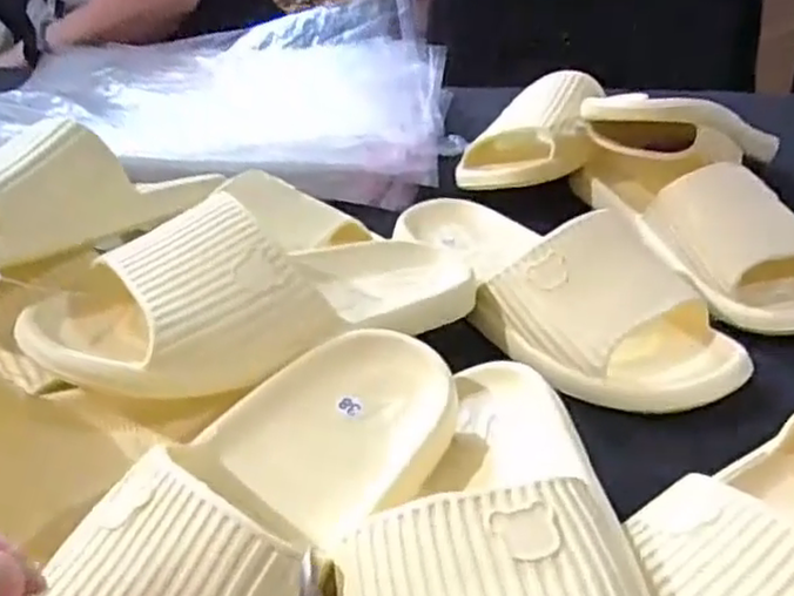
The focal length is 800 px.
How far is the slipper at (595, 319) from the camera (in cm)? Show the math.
Opposite edges: (394, 229), (751, 376)
Real span across the line of sight: about 24.5 cm
Span in the image = sqrt((751 - 394)^2 + (376 - 229)^2) = 386 px
Distance = focal length * real span / span in the image = 800 * 24.5 / 386 = 50.8 cm
